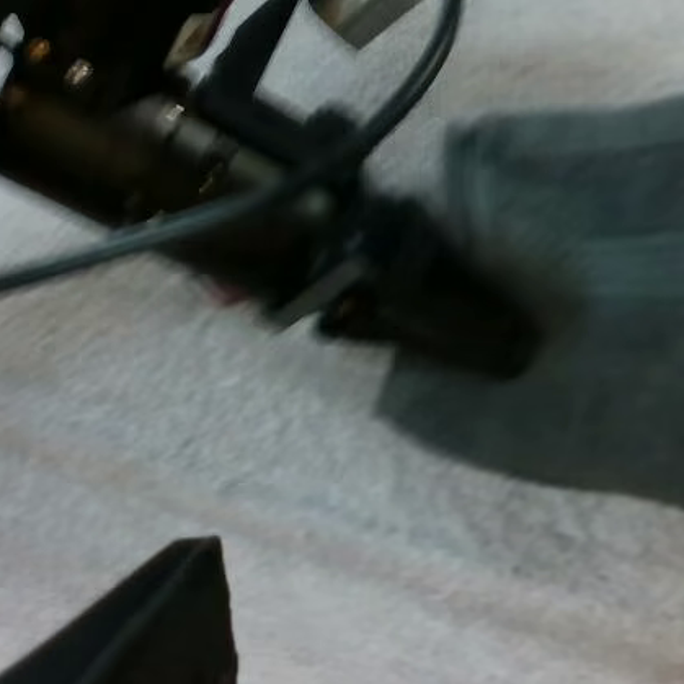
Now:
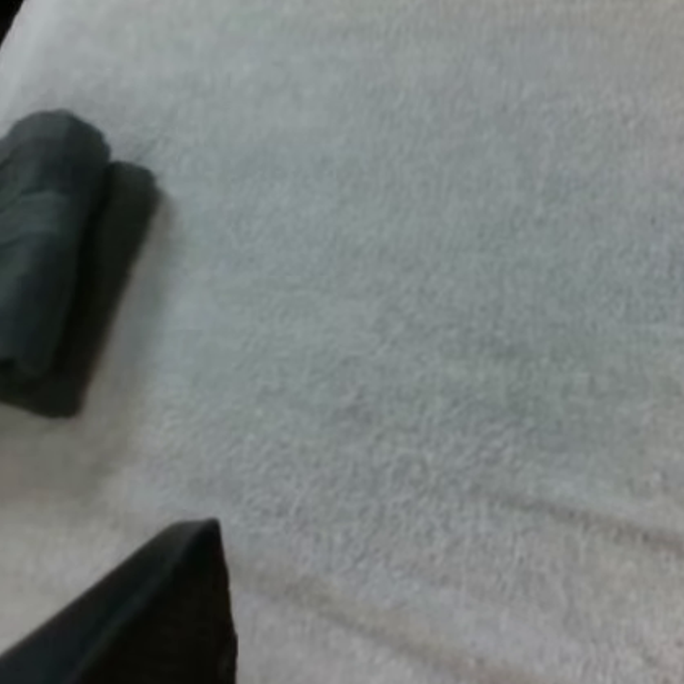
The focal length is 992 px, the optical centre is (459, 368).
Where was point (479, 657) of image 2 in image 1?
[308, 531]
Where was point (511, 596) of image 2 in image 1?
[341, 472]
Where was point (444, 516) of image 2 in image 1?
[275, 398]
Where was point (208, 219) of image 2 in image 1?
hidden
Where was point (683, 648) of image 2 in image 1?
[504, 512]
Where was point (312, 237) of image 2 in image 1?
hidden
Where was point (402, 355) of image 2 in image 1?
hidden
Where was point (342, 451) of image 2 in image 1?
[167, 337]
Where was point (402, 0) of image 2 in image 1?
out of view
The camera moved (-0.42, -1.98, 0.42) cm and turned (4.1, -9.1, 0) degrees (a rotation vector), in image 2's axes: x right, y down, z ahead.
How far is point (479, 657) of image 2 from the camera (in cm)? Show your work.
Match in image 1: (308, 531)
Lens distortion: small
Without the rotation = (308, 531) rotated by (-4.1, 9.1, 0) degrees = (466, 603)
Shift in y = 603 - 657 = -54 px
Pixels from centre = 603 - 368 = 235 px
Depth = (focal length * move down - pixels from centre * move ahead) / shift = (992 * (-1.98) - 235 * 0.42) / (-54) = (-1964.16 - 98.7) / (-54) = -2062.86 / (-54) = 38.2 cm
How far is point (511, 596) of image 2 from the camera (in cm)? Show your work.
Match in image 1: (341, 472)
Lens distortion: small
Without the rotation = (341, 472) rotated by (-4.1, 9.1, 0) degrees = (499, 544)
Shift in y = 544 - 596 = -52 px
Pixels from centre = 544 - 368 = 176 px
Depth = (focal length * move down - pixels from centre * move ahead) / shift = (992 * (-1.98) - 176 * 0.42) / (-52) = (-1964.16 - 73.92) / (-52) = -2038.08 / (-52) = 39.2 cm
